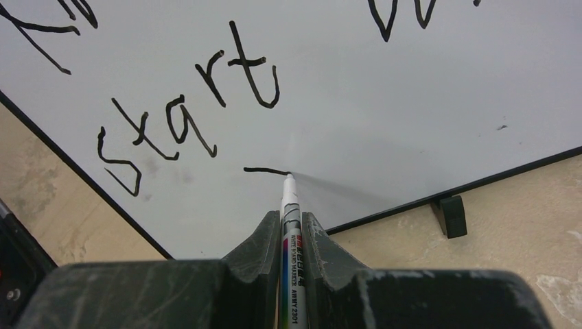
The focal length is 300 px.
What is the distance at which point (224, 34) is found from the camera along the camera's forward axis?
0.502 ft

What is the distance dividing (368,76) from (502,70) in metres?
0.07

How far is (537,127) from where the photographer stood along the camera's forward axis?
179 millimetres

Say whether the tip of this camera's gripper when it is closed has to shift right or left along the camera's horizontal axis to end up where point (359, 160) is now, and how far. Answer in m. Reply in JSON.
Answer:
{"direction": "right", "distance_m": 0.043}

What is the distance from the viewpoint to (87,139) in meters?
0.19

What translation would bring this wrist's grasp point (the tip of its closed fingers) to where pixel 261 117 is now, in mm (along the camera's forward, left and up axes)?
(30, 19, 57)

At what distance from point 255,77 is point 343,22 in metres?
0.05

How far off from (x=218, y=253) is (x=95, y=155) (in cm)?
11.5

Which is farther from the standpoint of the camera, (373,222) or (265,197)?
(373,222)

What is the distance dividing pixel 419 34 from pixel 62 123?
0.21 m

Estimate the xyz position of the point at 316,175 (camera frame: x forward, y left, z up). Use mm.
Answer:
(200, -13, -4)

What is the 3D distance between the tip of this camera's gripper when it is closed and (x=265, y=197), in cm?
6.6

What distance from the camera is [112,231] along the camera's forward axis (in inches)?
13.22

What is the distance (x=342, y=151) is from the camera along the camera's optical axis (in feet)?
0.62

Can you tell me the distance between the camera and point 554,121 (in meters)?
0.18

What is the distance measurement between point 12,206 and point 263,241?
49.8cm

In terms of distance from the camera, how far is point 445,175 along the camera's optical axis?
19.9 centimetres

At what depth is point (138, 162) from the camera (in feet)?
0.65

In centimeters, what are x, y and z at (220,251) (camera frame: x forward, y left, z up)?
(24.2, 6.2, -6.7)

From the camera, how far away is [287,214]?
0.455ft

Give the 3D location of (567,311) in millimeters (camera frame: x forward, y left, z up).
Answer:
(188, -172, -91)

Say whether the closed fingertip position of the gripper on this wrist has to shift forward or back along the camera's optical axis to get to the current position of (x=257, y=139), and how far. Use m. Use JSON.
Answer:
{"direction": "forward", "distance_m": 0.038}

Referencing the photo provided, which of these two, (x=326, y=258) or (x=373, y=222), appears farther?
(x=373, y=222)

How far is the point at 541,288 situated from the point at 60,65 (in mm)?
325

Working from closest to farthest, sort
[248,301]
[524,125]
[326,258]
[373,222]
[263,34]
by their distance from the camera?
[248,301], [326,258], [263,34], [524,125], [373,222]

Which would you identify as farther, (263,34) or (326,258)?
(263,34)

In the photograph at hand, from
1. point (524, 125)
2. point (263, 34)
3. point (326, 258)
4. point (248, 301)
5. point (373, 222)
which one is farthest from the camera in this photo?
point (373, 222)
